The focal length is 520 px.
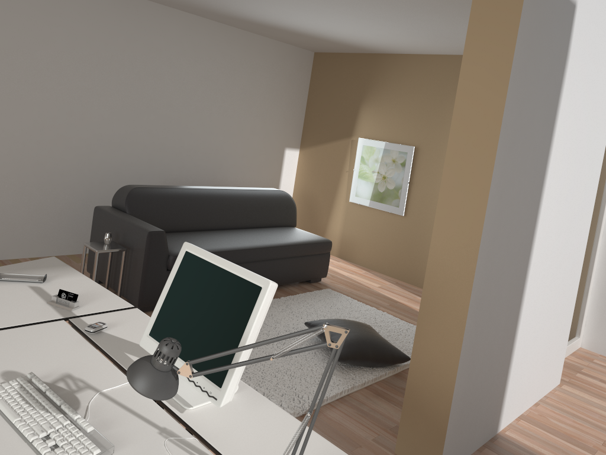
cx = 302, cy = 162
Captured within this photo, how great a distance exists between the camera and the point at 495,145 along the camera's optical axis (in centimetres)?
242

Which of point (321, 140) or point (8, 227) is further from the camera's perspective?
point (321, 140)

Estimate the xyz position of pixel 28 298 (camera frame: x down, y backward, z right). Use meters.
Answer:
(0.58, -2.23, -1.17)

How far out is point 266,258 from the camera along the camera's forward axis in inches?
189

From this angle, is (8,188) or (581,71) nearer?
(581,71)

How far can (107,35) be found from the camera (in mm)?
5069

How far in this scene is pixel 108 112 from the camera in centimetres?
519

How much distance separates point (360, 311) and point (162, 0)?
3.58 m

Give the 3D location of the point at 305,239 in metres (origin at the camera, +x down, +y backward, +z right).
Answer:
(0.77, -5.25, 0.02)

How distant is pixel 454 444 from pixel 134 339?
5.56 ft

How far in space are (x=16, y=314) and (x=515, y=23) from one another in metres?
2.47

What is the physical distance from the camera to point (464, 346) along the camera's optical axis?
8.23 ft

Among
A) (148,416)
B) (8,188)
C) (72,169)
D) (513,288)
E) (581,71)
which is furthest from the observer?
(72,169)

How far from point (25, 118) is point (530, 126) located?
4160 millimetres

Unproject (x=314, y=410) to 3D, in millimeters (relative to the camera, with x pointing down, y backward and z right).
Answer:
(1420, -2994, 66)

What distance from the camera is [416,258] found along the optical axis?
19.4 ft

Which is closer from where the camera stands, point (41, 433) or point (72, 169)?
point (41, 433)

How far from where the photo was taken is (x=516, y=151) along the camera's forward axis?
259 centimetres

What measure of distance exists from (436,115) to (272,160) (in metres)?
2.24

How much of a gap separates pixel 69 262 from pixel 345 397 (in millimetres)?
3042

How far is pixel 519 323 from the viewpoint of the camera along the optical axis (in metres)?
3.02

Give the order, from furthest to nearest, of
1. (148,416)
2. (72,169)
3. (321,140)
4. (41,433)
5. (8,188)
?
(321,140) > (72,169) > (8,188) > (148,416) > (41,433)

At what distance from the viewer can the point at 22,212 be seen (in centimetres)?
476
